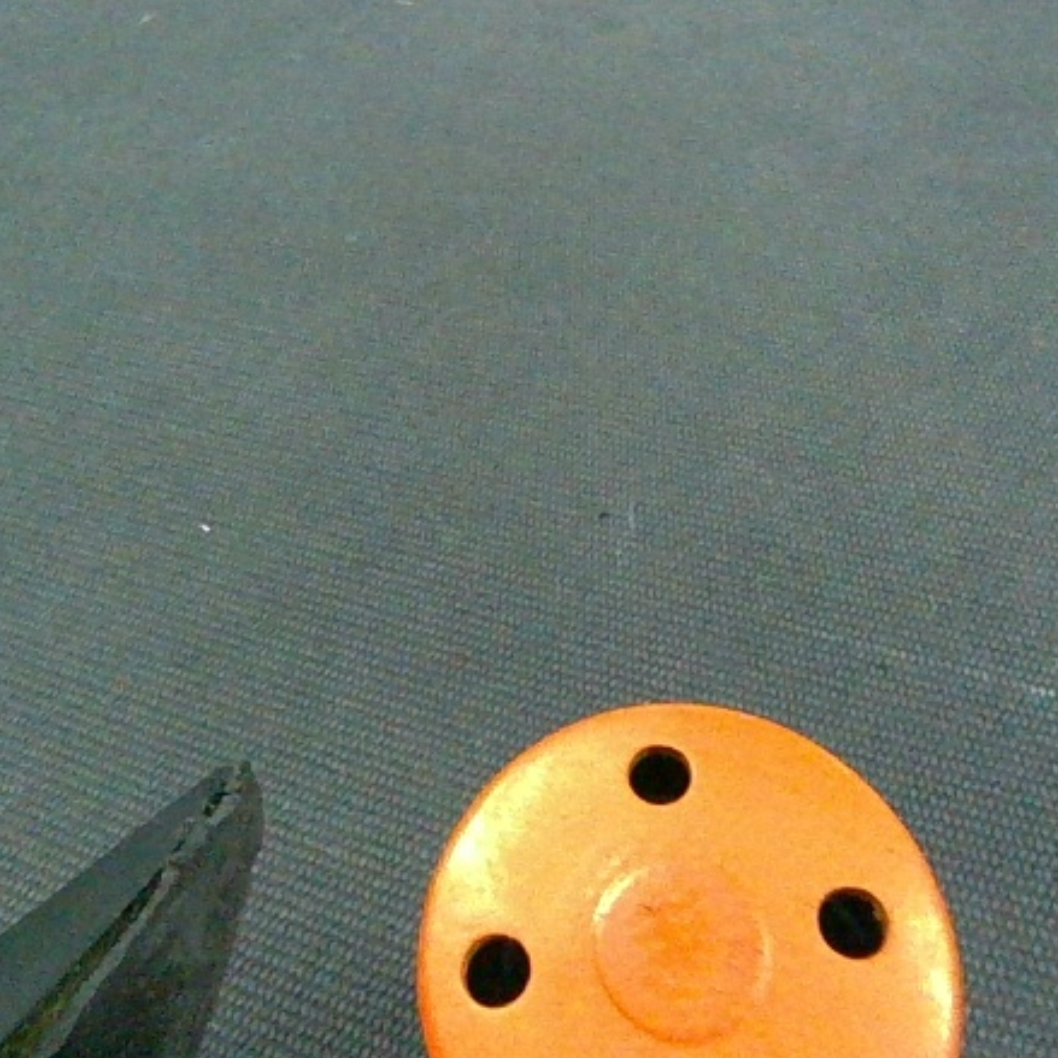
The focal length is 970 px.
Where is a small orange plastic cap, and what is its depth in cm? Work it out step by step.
Position in the image: (685, 924)
Edges: (425, 913), (948, 913)
Size in pixels = 948 - 425 = 523 px
Physical size ≈ 4.7 cm
Distance from the camera = focal length * physical size / size in pixels = 970 * 4.7 / 523 = 8.7 cm
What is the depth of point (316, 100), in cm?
34.1
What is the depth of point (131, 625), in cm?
20.7
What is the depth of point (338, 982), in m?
0.162
